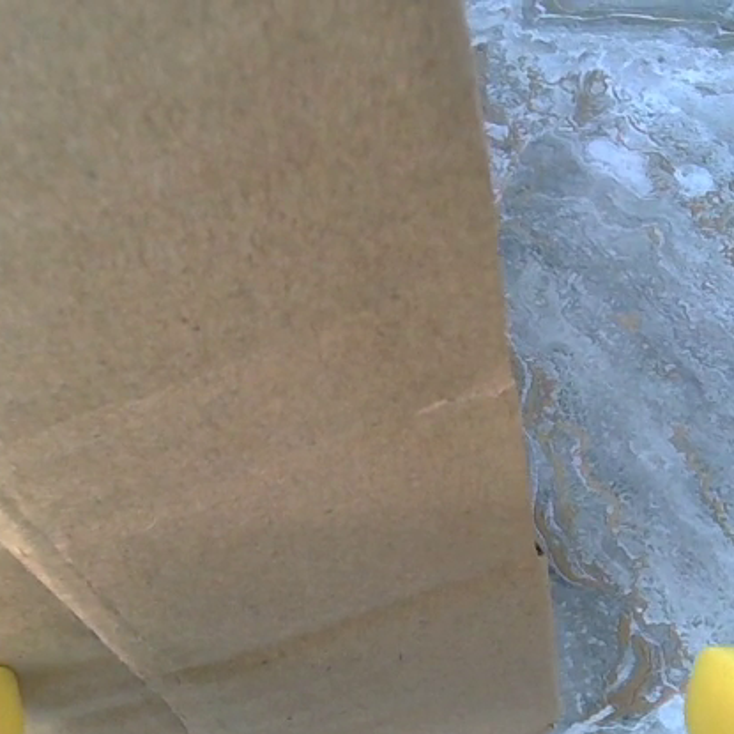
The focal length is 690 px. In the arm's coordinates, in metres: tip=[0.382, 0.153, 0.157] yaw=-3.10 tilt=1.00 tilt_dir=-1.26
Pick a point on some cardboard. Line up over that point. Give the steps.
Cardboard: at (151, 428)
Where the gripper would land: (399, 703)
Offset right in the picture ≈ -0.007 m
Offset up in the picture ≈ 0.021 m
Picture right, in the arm's axes = (cos(yaw), sin(yaw)) = (cos(-3.10), sin(-3.10)) = (-0.999, -0.042)
Picture up, in the arm's axes = (-sin(yaw), cos(yaw)) = (0.042, -0.999)
Move = offset right * picture right + offset up * picture up = -0.007 * (-0.999, -0.042) + 0.021 * (0.042, -0.999) = (0.008, -0.021) m
New position = tip + move = (0.382, 0.153) + (0.008, -0.021) = (0.390, 0.132) m
Distance to move = sqrt(0.008^2 + (-0.021)^2) = 0.022 m
Already lined up (within 0.02 m)? 0.022 >= 0.02, so no
